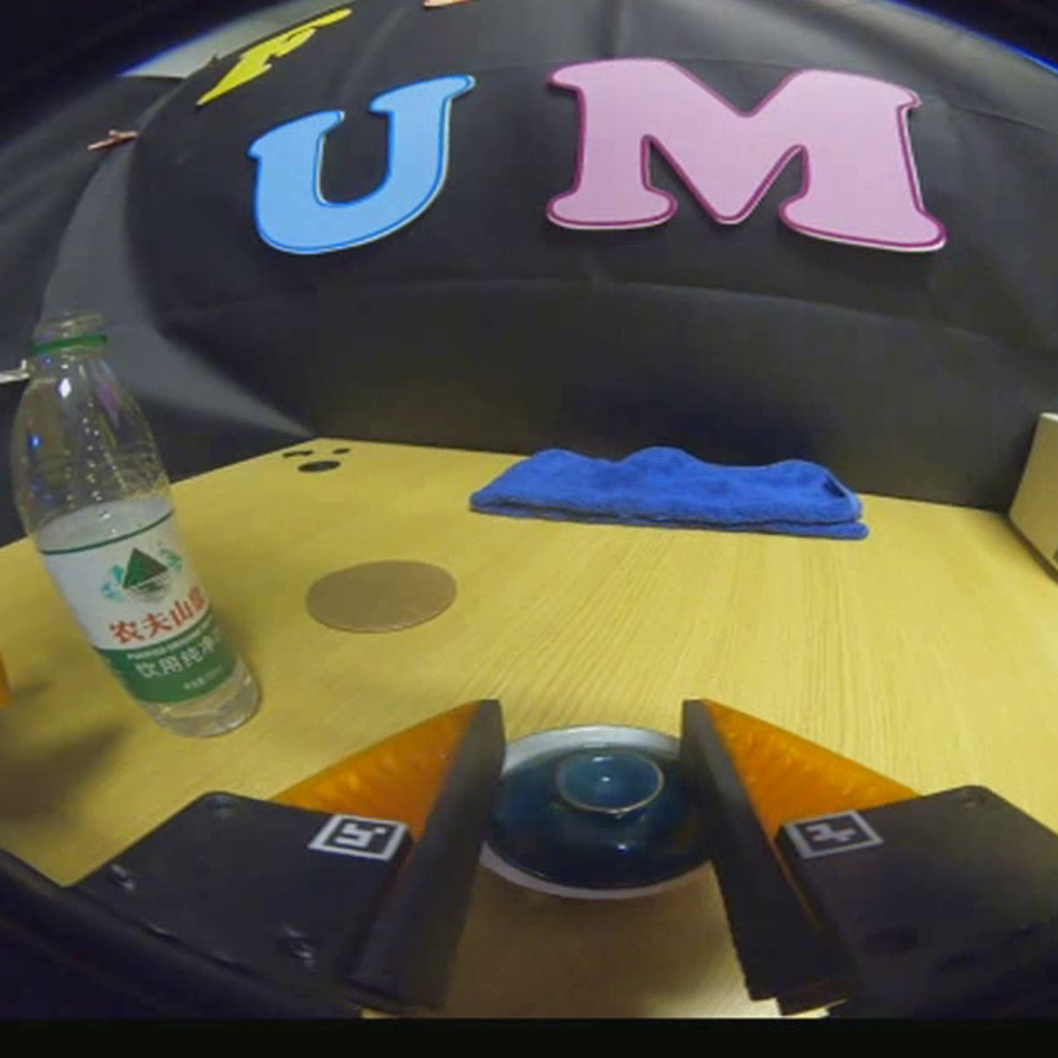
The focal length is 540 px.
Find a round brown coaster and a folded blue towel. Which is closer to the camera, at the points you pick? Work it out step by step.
Round brown coaster: pixel (380, 594), depth ≈ 33.4 cm
Folded blue towel: pixel (672, 491), depth ≈ 49.8 cm
Comparison: 33.4 < 49.8
Closer to the camera: round brown coaster
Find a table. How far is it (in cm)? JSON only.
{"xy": [942, 655], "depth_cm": 26.7}
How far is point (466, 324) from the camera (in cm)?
55.4
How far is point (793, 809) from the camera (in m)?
0.083
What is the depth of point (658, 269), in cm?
47.2
